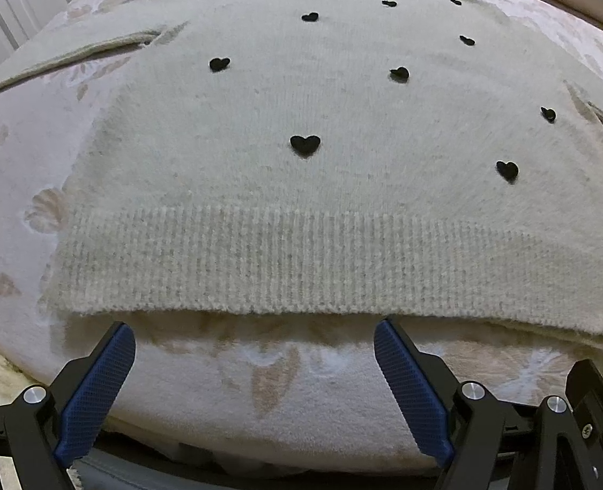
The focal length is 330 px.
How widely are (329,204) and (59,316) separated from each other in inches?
7.12

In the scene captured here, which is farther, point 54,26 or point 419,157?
point 54,26

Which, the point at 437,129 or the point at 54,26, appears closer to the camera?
the point at 437,129

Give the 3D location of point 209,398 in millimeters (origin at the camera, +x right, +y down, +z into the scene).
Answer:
(-46, 80, 154)

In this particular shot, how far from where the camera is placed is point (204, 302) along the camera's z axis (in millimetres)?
162

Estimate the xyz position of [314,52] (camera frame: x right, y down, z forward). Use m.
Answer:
(0.017, -0.171, 0.261)

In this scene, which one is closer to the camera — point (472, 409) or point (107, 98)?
point (472, 409)

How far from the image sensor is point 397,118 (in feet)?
0.745

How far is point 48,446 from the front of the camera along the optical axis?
0.151ft

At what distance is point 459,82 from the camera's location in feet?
0.818

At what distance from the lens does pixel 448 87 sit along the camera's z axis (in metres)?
0.244

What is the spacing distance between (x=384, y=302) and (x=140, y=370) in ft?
0.448

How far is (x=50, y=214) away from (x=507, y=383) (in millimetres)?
323

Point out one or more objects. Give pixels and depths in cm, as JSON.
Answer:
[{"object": "cream knit sweater", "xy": [309, 197], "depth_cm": 19.5}, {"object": "bed", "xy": [255, 384], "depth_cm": 15.7}]

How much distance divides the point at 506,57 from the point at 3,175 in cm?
54.7

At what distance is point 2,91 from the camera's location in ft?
0.869

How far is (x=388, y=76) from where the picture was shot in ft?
0.808

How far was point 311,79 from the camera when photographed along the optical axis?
0.244 meters
